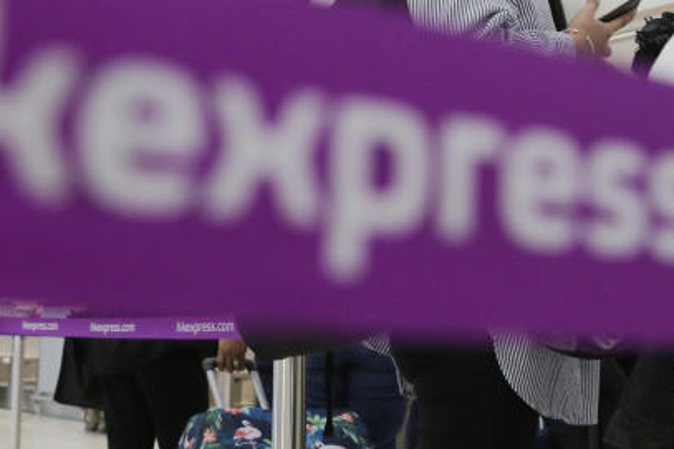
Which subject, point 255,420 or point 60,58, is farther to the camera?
point 255,420

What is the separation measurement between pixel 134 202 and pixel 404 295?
0.14m

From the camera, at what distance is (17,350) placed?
17.8 ft

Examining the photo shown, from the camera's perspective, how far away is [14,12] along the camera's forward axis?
41 centimetres

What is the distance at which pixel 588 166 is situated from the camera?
0.56 metres

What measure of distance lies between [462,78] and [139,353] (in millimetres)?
3054

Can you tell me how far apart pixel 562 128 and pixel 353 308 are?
14cm

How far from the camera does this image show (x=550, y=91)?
21.5 inches

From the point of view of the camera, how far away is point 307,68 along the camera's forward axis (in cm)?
47

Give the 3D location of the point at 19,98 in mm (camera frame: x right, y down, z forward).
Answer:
(-114, -45, 407)

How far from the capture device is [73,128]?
42cm

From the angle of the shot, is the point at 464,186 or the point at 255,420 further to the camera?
the point at 255,420

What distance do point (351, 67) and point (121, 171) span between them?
110mm

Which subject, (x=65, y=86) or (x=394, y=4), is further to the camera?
(x=394, y=4)

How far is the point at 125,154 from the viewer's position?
43 cm

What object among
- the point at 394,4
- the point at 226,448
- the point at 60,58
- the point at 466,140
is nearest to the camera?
the point at 60,58

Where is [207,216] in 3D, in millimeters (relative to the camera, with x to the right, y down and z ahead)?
(-51, -3, 454)

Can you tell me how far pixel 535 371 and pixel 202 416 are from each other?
1932 mm

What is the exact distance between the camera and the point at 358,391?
3.18 meters

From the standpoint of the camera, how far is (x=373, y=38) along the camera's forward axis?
49 centimetres

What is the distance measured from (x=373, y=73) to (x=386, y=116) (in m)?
0.02

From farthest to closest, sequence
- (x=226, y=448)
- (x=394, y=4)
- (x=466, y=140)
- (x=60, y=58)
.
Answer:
(x=226, y=448), (x=394, y=4), (x=466, y=140), (x=60, y=58)

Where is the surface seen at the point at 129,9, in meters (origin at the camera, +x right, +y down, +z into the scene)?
(-0.08, -0.08, 0.43)
